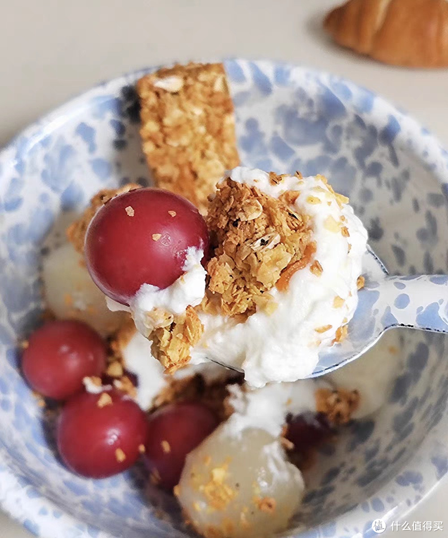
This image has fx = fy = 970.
Are the camera and the red grape at [142, 241] separated by more than 0.09 meters? (Y/N) Y
Out of the spot at pixel [262, 213] and the spot at pixel [36, 369], which is closer in? That's the spot at pixel [262, 213].
Camera distance of the spot at pixel [303, 403]? Depth: 0.23 meters.
How much distance lies between the spot at pixel [285, 429] and the red grape at [142, 241], point to point? About 0.07 meters, straight-line.
How far do you reckon the spot at pixel [262, 213] is from the spot at pixel [303, 403]? 0.06 meters or so.
distance from camera to the spot at pixel [285, 429]? About 0.23 meters from the camera.
